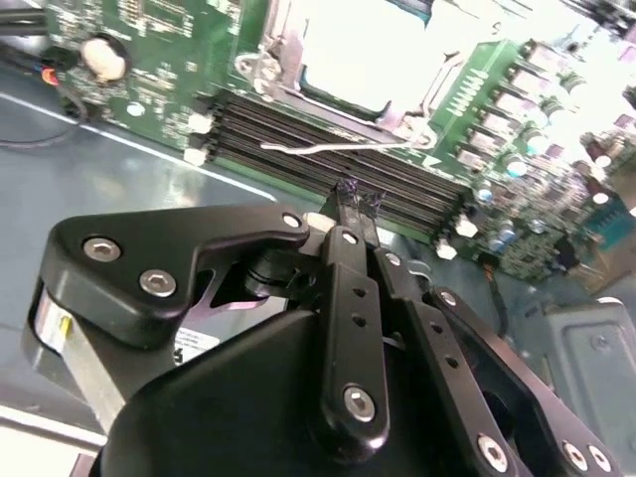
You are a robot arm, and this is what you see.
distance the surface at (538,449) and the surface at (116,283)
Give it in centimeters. approximately 8.8 cm
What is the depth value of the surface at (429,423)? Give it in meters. approximately 0.073 m
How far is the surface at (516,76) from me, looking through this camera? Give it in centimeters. approximately 16.4 cm
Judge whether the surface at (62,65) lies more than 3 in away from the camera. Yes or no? yes
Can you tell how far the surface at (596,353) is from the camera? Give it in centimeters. approximately 17.7 cm
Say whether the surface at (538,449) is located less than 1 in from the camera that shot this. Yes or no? no
